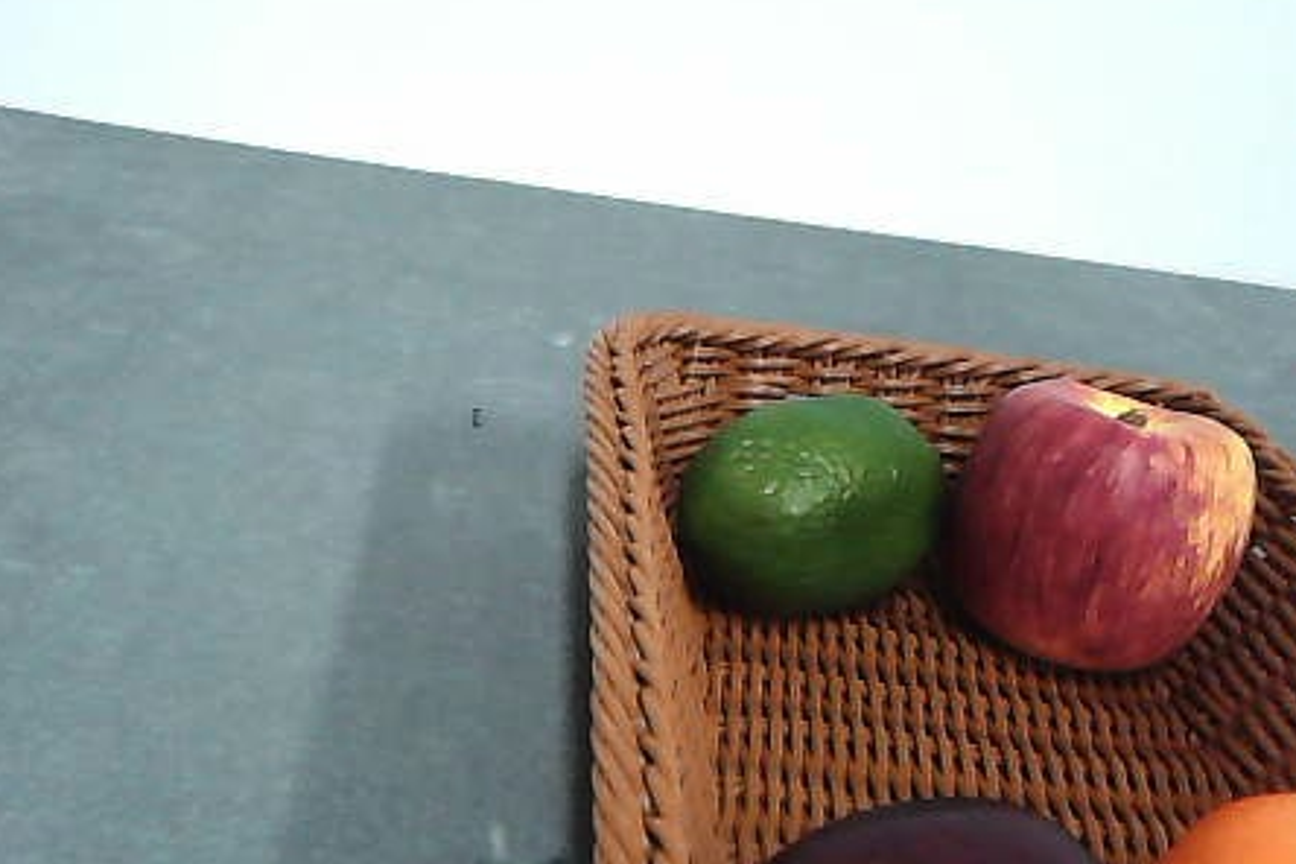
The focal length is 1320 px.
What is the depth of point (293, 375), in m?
0.485
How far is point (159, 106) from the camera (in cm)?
70.3
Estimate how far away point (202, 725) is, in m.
0.319
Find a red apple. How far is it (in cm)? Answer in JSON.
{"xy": [1101, 512], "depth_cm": 32.5}
